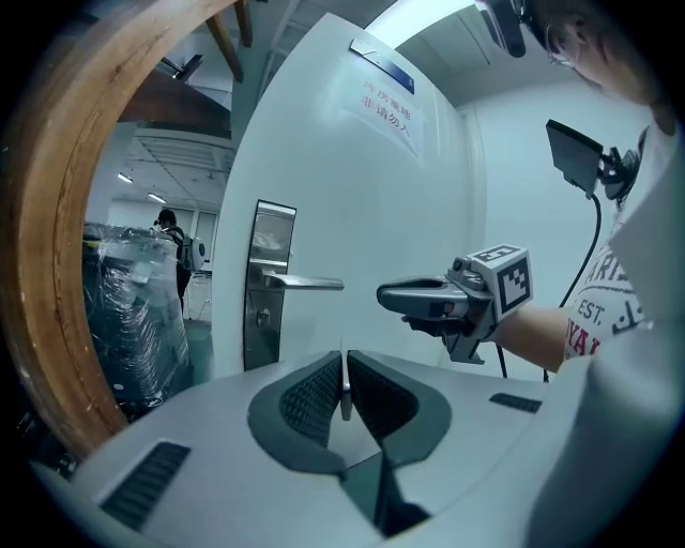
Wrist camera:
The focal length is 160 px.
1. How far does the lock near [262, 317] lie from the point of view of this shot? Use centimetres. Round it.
27 cm
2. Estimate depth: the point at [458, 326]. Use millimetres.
183 mm
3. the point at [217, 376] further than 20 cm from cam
Yes
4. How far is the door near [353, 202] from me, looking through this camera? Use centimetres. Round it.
34 cm
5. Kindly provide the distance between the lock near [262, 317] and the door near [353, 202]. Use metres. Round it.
0.30 m
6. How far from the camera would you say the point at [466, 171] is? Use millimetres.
599 mm
